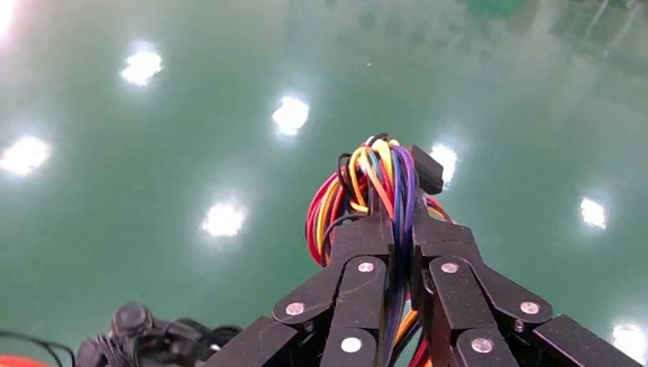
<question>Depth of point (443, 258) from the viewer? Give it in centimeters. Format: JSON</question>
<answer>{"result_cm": 11.8}</answer>
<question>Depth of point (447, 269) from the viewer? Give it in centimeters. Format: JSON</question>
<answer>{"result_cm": 11.3}</answer>
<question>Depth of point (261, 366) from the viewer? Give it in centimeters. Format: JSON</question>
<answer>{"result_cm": 8.8}</answer>
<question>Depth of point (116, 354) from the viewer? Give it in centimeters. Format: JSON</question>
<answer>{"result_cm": 30.3}</answer>
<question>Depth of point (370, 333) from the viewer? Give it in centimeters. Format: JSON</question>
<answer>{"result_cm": 9.2}</answer>
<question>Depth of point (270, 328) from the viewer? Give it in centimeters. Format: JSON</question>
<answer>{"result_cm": 9.8}</answer>
